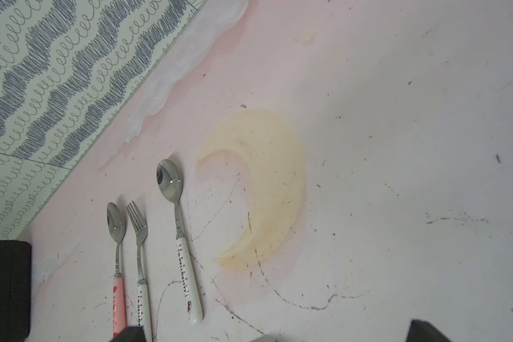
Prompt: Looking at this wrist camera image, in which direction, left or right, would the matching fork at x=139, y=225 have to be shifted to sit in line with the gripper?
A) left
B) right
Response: B

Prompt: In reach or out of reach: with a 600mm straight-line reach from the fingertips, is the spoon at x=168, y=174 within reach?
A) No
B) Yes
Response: B

